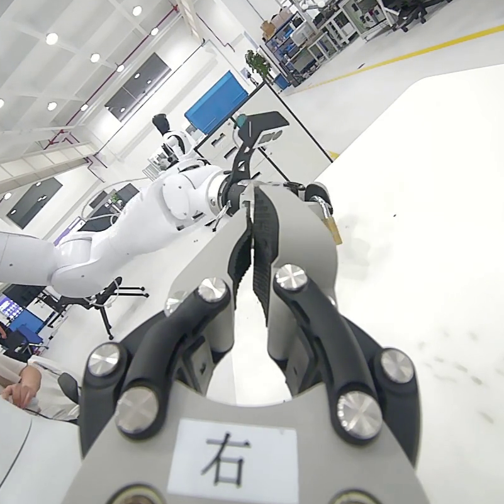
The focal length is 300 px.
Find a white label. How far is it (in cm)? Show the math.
Pixel: (220, 460)
Endpoints: (173, 456), (297, 468)
Apparent size = √((297 - 173)² + (468 - 456)²) = 125 px
True size ≈ 2.2 cm
Depth = focal length · true size / apparent size = 300 · 2.2 / 125 = 5.3 cm
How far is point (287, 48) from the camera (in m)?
5.900
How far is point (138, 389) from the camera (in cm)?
6.1
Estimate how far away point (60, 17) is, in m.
4.171
